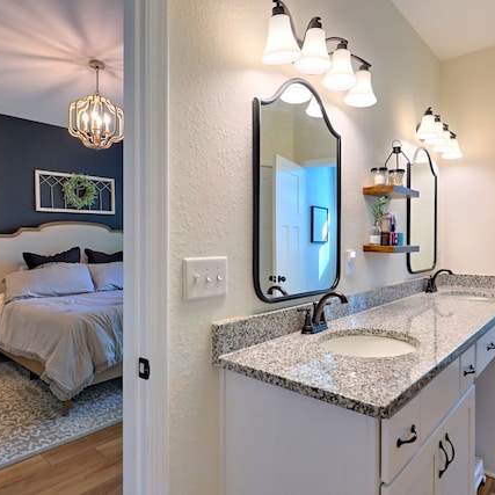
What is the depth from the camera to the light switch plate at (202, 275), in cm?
106.8
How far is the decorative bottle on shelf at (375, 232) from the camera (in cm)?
192.5
